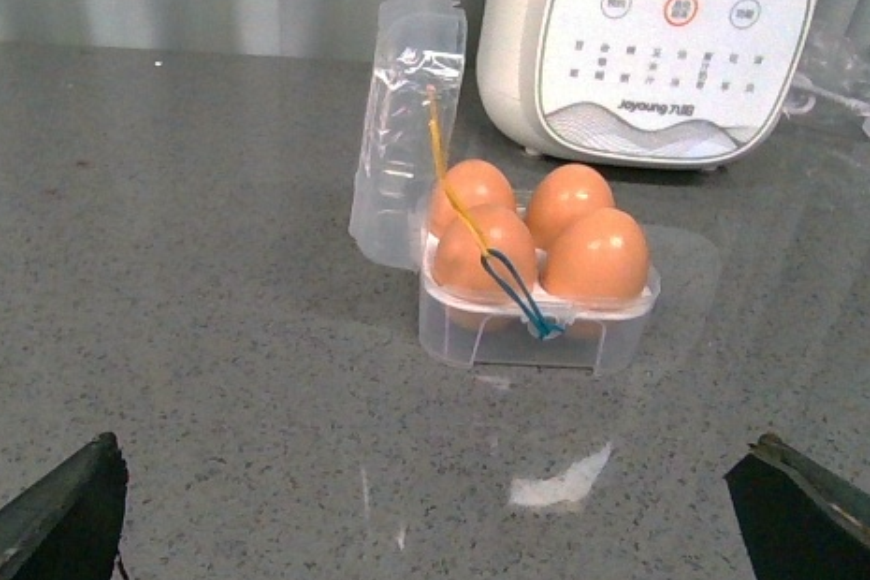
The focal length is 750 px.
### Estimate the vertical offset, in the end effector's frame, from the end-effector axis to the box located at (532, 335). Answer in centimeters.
9.4 cm down.

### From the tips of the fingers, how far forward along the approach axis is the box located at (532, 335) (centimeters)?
18.0 cm.

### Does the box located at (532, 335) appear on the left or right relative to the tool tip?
Right.

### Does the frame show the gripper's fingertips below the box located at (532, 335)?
Yes.

